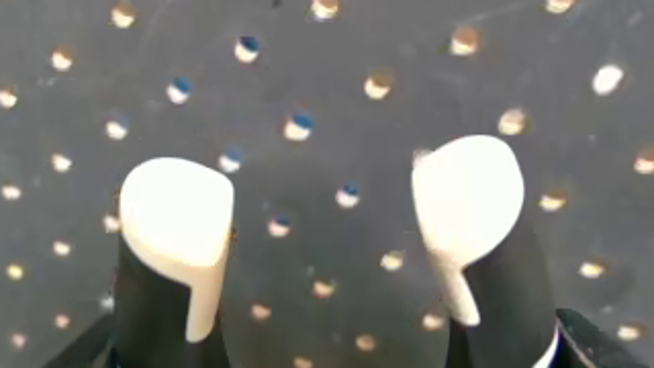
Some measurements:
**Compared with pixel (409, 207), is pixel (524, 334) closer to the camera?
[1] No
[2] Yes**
2

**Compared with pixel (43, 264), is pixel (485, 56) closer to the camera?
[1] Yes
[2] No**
1

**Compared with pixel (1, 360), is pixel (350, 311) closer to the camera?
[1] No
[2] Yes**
2

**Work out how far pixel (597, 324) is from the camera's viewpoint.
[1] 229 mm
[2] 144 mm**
2

